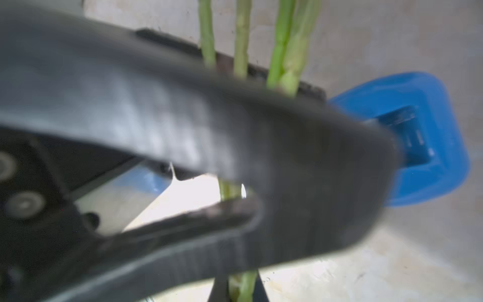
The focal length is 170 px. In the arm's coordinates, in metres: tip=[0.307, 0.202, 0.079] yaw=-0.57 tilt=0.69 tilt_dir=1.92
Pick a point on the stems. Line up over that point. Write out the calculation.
Stems: at (243, 285)
Where the gripper would land: (280, 212)
Offset right in the image ≈ 0.016 m, after correcting for the viewing angle (in raw pixels, the point is left of the landing spot)
Offset up in the image ≈ 0.004 m
Image right, in the arm's axes = (cos(yaw), sin(yaw)) = (cos(-0.57), sin(-0.57)) = (0.842, -0.540)
Image up, in the arm's axes = (-sin(yaw), cos(yaw)) = (0.540, 0.842)
Move = offset right × image right + offset up × image up = 0.016 × (0.842, -0.540) + 0.004 × (0.540, 0.842) = (0.016, -0.005) m
Goal = tip + move = (0.307, 0.202) + (0.016, -0.005) = (0.323, 0.197) m
Length of the move = √(0.016² + (-0.005)²) = 0.017 m
Already lined up (within 0.02 m)? 0.017 < 0.02, so yes
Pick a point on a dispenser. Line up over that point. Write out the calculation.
Dispenser: at (431, 147)
Where the gripper would land: (280, 212)
Offset right in the image ≈ 0.076 m
Offset up in the image ≈ 0.056 m
Image right, in the arm's axes = (cos(yaw), sin(yaw)) = (cos(-0.57), sin(-0.57)) = (0.842, -0.540)
Image up, in the arm's axes = (-sin(yaw), cos(yaw)) = (0.540, 0.842)
Move = offset right × image right + offset up × image up = 0.076 × (0.842, -0.540) + 0.056 × (0.540, 0.842) = (0.094, 0.006) m
Goal = tip + move = (0.307, 0.202) + (0.094, 0.006) = (0.401, 0.208) m
Length of the move = √(0.094² + 0.006²) = 0.094 m
Already lined up (within 0.02 m)? 0.094 ≥ 0.02, so no
